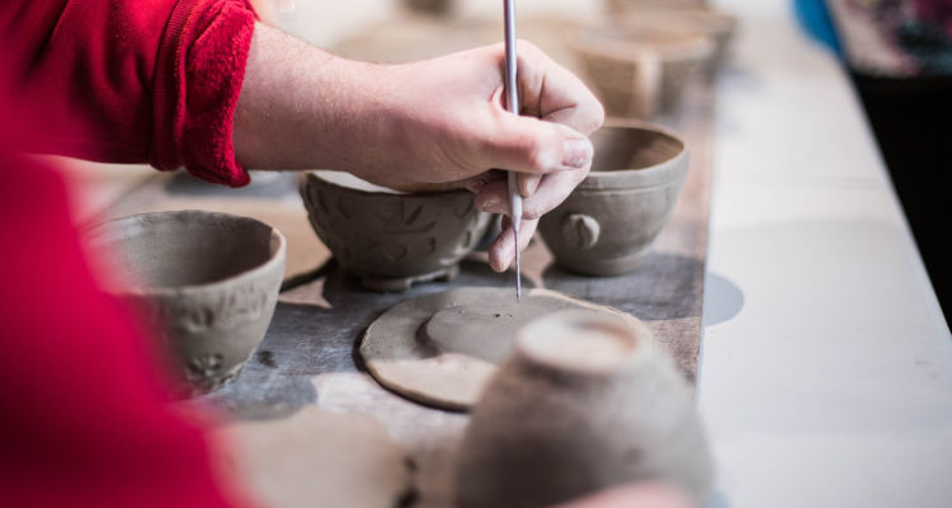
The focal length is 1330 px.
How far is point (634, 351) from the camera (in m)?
0.529
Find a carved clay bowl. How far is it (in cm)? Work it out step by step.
Location: (197, 286)
Endpoints: (136, 215), (253, 349)
Size in pixels = sqrt((253 - 136)**2 + (349 - 215)**2) = 178 px
Real size ~ 8.3 cm
Distance from the camera = focal length * real size / size in pixels = 1330 * 8.3 / 178 = 62.0 cm
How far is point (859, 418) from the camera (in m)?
0.636
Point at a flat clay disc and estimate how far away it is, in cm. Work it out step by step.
Location: (453, 340)
Endpoints: (370, 368), (634, 318)
Size in pixels = sqrt((634 - 370)**2 + (368 - 318)**2) = 269 px
Real size ~ 13.3 cm
Distance from the camera = focal length * real size / size in pixels = 1330 * 13.3 / 269 = 65.8 cm
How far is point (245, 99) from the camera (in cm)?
68.4
